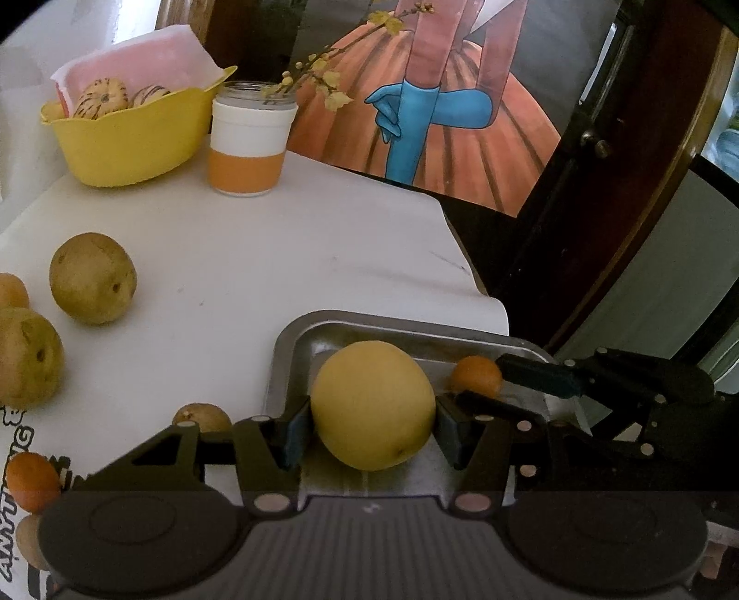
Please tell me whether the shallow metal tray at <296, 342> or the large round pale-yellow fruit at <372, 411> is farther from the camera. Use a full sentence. Of the two, the shallow metal tray at <296, 342> and the large round pale-yellow fruit at <372, 411>, the farther is the shallow metal tray.
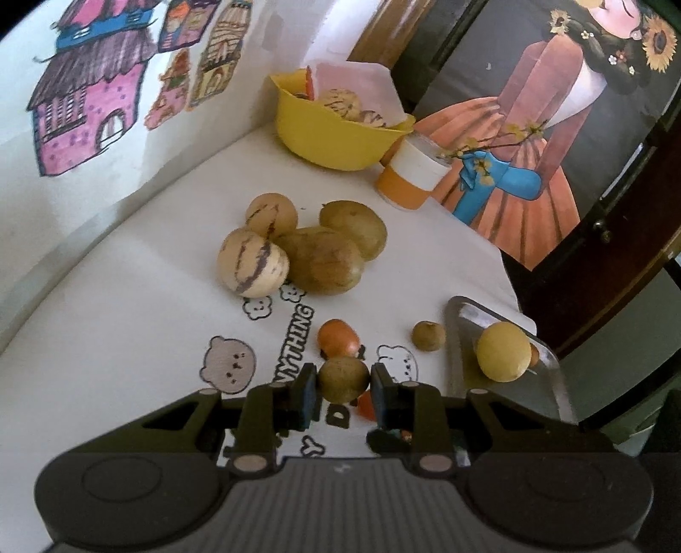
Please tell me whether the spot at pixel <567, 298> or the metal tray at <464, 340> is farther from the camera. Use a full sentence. Of the two, the spot at pixel <567, 298> and the metal tray at <464, 340>, the farther is the spot at pixel <567, 298>.
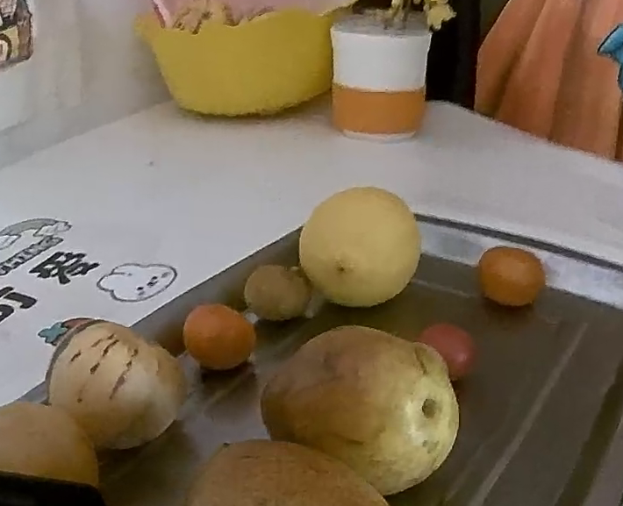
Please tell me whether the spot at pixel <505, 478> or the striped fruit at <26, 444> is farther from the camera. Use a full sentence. Of the two, the spot at pixel <505, 478> and the striped fruit at <26, 444>, the farther is the spot at pixel <505, 478>.
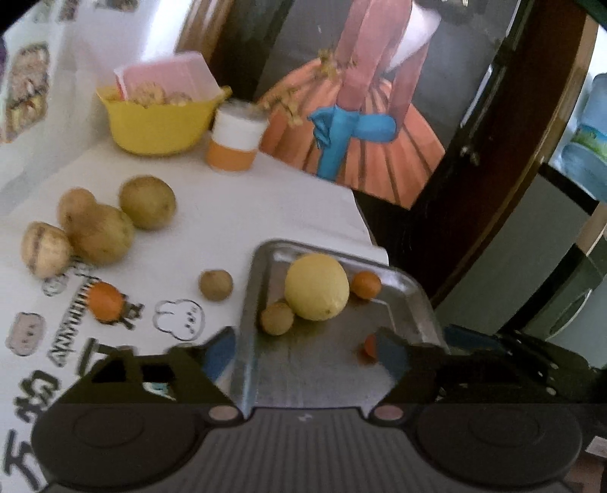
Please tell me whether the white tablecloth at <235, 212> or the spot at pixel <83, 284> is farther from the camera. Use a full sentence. Of the two, the white tablecloth at <235, 212> and the spot at pixel <83, 284>, the farther is the white tablecloth at <235, 212>.
